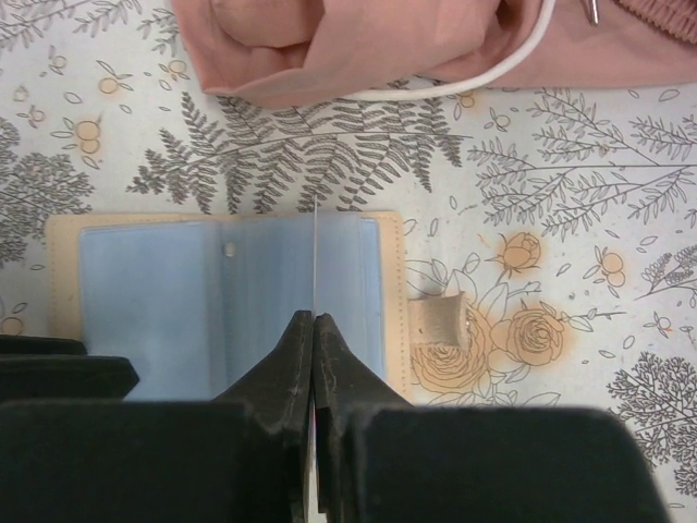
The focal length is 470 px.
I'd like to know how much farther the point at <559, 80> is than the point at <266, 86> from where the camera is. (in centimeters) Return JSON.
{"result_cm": 5.1}

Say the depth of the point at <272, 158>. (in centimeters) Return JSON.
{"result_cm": 22.0}

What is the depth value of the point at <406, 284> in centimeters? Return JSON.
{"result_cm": 21.9}

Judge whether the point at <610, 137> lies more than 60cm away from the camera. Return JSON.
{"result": false}

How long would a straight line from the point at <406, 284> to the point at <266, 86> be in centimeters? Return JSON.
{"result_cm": 10.5}

